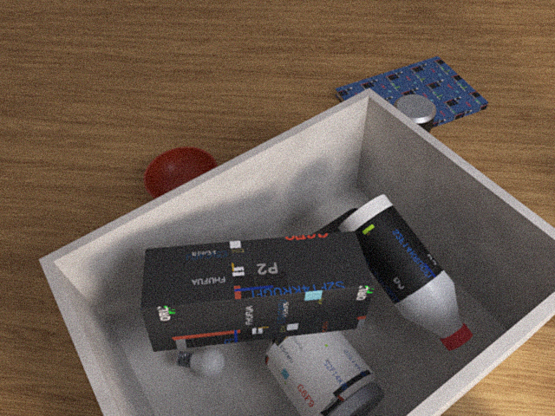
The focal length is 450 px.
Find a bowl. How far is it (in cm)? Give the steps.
Position in the image: (176, 169)
Edge pixels: (144, 183), (205, 151)
Apparent size = sqrt((205 - 144)^2 + (183 - 151)^2) = 69 px
True size: about 10.2 cm
Depth = focal length * true size / apparent size = 450 * 10.2 / 69 = 66.5 cm
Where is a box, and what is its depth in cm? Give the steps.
Position in the image: (254, 289)
Edge pixels: (141, 301), (370, 275)
Apparent size = sqrt((370 - 141)^2 + (301 - 275)^2) = 230 px
True size: about 20.3 cm
Depth = focal length * true size / apparent size = 450 * 20.3 / 230 = 39.7 cm
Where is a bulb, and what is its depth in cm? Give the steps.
Position in the image: (202, 361)
Edge pixels: (176, 362), (224, 362)
Apparent size = 224 - 176 = 48 px
True size: about 5.4 cm
Depth = focal length * true size / apparent size = 450 * 5.4 / 48 = 50.6 cm
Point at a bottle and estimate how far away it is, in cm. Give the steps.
Position in the image: (408, 270)
Edge pixels: (361, 208), (462, 345)
Apparent size = sqrt((462 - 361)^2 + (345 - 208)^2) = 170 px
True size: about 16.8 cm
Depth = focal length * true size / apparent size = 450 * 16.8 / 170 = 44.5 cm
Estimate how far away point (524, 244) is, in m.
0.438
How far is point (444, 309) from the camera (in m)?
0.450
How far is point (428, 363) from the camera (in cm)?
50.8
